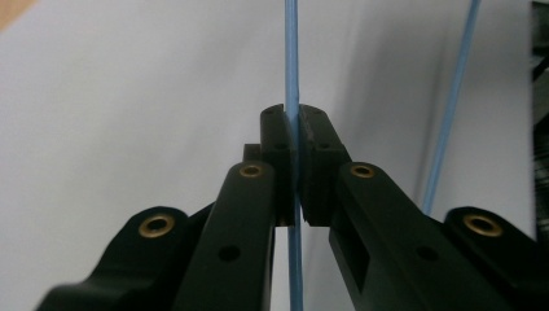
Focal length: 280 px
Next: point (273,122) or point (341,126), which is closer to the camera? point (273,122)
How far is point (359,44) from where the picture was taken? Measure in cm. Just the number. 28
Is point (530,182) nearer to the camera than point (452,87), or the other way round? point (530,182)
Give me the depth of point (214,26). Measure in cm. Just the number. 28
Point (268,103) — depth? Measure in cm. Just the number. 25
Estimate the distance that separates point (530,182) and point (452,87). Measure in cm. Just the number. 10
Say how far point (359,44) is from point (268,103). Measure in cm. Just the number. 11
